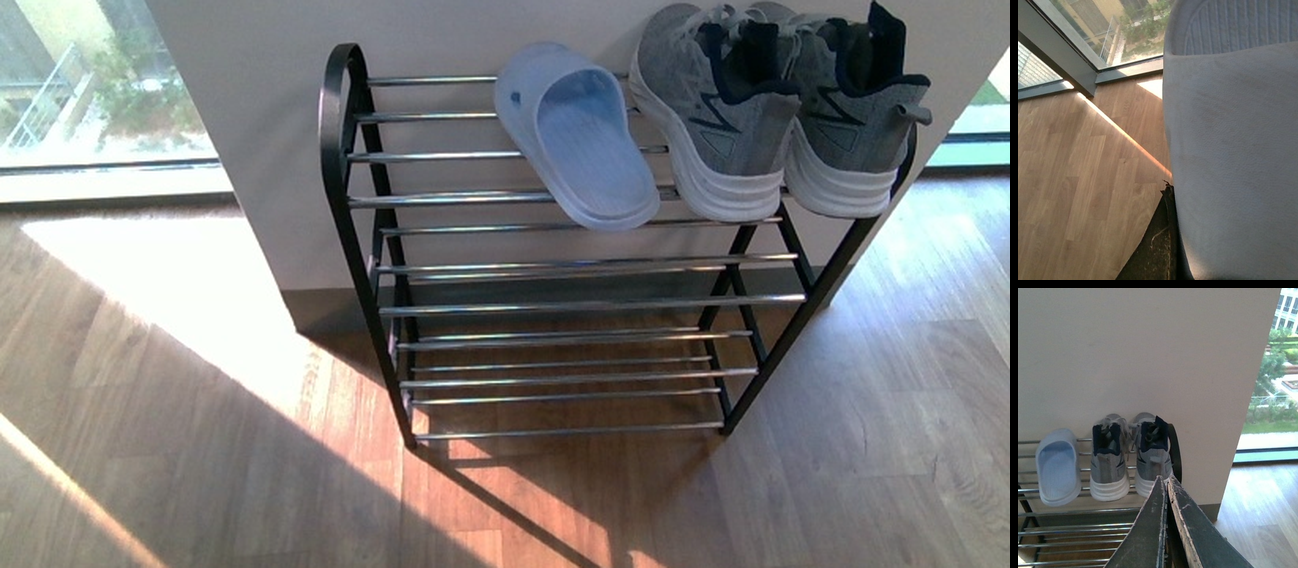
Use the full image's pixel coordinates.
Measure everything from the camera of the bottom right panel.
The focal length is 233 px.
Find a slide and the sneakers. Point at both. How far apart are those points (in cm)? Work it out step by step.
Slide: pixel (1058, 472), depth ≈ 50.5 cm
Sneakers: pixel (1108, 464), depth ≈ 42.7 cm
Gap in the image plane ≈ 12.5 cm
Depth gap = 50.5 − 42.7 = 7.8 cm
Total distance = √(gap in the image plane² + depth gap²) = √(12.5² + 7.8²) = 14.7 cm
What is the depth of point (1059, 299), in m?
0.449
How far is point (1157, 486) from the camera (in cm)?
8.8
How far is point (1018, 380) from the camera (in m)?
0.535
